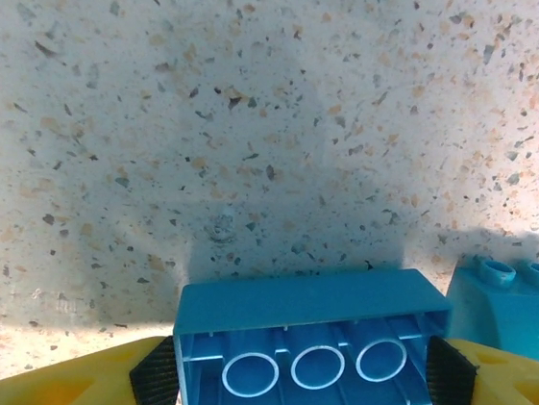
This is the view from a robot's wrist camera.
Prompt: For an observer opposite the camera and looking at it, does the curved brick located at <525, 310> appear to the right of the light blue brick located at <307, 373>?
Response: No

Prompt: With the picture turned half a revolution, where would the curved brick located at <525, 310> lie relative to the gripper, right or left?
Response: Left

